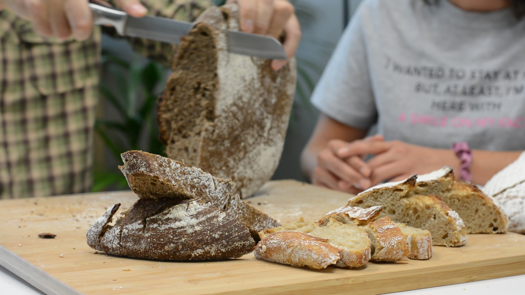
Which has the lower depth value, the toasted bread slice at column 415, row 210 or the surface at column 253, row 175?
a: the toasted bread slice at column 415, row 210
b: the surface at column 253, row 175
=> a
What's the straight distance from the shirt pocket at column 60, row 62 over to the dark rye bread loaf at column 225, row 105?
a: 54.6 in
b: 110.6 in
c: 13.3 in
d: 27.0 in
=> c
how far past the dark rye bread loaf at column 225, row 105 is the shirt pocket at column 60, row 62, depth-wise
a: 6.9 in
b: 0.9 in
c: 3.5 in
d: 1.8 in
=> a
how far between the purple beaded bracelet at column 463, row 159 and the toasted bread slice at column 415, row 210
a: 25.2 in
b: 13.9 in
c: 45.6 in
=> b
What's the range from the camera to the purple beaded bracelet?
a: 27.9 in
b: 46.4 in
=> b
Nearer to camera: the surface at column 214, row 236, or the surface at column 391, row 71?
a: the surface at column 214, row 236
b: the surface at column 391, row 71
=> a
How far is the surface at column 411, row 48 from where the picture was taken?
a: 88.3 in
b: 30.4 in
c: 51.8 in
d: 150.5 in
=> c
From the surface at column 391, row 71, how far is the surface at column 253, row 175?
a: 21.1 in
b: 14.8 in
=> b
